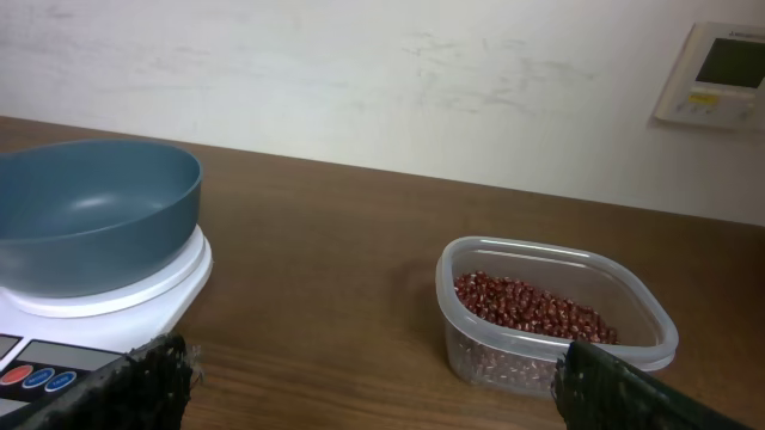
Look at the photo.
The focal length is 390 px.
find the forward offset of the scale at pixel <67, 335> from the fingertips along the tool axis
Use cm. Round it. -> about 13 centimeters
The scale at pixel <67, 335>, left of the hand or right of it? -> left
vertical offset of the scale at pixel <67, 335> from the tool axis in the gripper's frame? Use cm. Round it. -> 11 centimeters down
